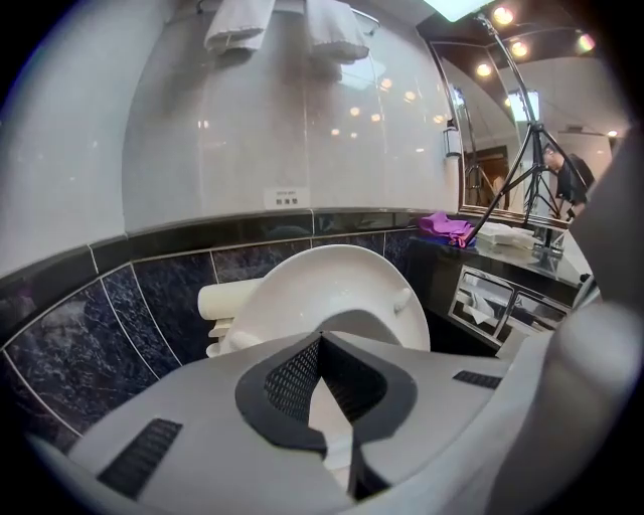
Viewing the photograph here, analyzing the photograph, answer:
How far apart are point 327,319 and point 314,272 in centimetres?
5.5

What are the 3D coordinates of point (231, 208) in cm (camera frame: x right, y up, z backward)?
(-18.4, 9.8, -28.8)

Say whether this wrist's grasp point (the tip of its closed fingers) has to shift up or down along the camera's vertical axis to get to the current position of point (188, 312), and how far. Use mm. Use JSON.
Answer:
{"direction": "down", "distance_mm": 94}

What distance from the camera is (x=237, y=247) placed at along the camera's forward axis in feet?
1.026

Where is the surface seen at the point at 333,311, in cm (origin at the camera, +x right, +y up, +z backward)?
(1.5, -5.8, -15.1)

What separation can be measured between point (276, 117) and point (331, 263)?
0.343 m

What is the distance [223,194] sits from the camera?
0.275 meters

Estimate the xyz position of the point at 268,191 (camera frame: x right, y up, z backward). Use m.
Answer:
(-0.110, 0.136, -0.303)

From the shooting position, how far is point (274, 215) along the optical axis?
1.044 feet

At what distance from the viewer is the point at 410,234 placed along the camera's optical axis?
1.553 ft

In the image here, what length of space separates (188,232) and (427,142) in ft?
2.534

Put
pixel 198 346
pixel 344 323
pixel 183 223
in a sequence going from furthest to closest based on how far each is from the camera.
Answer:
pixel 198 346 → pixel 183 223 → pixel 344 323

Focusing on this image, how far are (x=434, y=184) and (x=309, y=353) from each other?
662 mm

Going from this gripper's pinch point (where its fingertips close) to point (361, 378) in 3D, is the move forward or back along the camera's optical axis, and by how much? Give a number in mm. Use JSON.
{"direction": "back", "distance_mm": 45}

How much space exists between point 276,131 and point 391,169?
1.077 feet

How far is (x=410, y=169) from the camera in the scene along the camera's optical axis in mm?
408

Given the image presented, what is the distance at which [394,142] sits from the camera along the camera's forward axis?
367 millimetres

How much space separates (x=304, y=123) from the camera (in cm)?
28.3

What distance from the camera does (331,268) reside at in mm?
182

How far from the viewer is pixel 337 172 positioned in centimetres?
34.0

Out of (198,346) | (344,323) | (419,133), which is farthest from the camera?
(419,133)

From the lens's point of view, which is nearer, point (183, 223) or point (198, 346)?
point (183, 223)

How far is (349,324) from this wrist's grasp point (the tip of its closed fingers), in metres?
0.062

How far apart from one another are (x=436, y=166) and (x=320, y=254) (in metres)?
0.618

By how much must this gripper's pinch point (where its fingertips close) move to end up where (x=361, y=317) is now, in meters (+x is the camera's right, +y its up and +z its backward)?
(0.039, -0.017, -0.050)

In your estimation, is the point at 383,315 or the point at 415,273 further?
the point at 415,273
